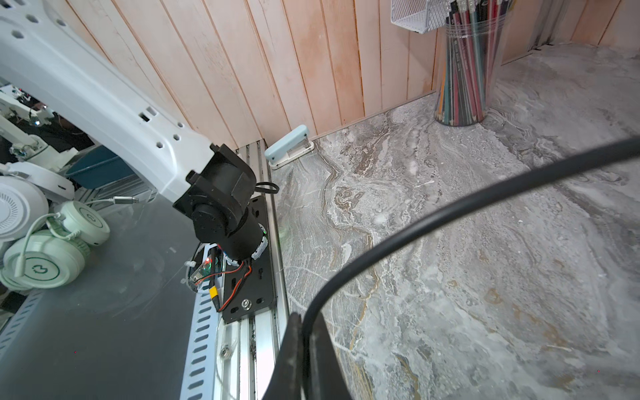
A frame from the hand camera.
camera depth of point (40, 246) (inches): 14
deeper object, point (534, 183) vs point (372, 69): point (372, 69)
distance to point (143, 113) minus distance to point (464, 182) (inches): -5
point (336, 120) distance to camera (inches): 24
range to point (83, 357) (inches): 12
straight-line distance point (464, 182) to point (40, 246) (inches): 26
